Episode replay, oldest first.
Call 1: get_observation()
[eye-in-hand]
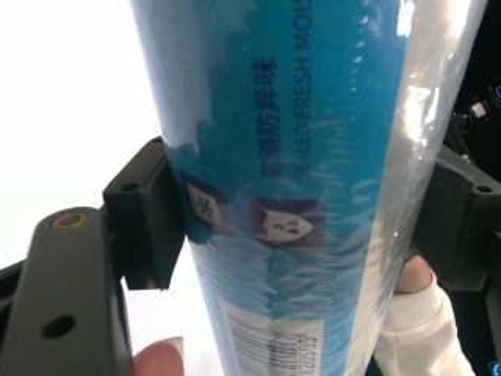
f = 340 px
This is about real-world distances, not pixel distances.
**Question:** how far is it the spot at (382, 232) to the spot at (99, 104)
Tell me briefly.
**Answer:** Approximately 0.30 metres.

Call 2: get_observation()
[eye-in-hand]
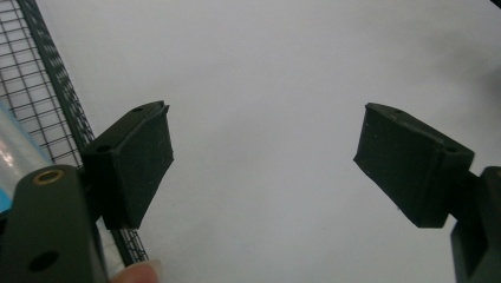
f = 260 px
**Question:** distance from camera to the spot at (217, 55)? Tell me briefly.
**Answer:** 0.26 metres or so.

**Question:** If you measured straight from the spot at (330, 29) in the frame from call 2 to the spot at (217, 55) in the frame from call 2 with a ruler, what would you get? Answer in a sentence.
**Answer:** The distance is about 0.15 metres.

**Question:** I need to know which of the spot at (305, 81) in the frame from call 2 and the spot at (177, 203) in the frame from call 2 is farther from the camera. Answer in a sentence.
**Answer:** The spot at (305, 81) in the frame from call 2 is further.

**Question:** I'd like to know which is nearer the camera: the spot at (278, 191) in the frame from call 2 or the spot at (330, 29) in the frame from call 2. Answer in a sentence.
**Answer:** It's the spot at (278, 191) in the frame from call 2.

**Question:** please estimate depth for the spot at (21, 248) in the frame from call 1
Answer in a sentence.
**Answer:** That's 0.20 metres.

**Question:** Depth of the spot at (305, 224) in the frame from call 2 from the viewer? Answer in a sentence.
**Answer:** The depth is 0.20 metres.

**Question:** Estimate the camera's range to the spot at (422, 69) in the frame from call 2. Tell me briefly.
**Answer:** About 0.32 metres.

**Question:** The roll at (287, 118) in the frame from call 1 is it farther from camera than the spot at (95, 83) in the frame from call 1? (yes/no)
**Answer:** No.

